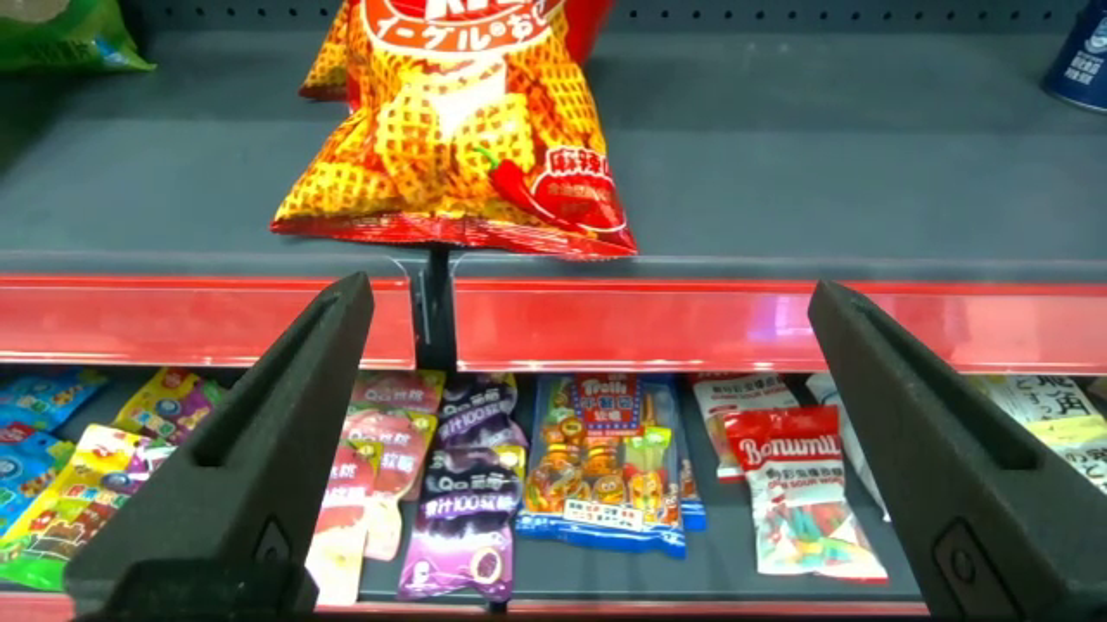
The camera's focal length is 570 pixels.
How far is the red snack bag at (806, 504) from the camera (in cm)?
59.0
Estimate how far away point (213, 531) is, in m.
0.066
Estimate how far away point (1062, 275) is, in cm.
23.5
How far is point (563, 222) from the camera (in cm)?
21.8
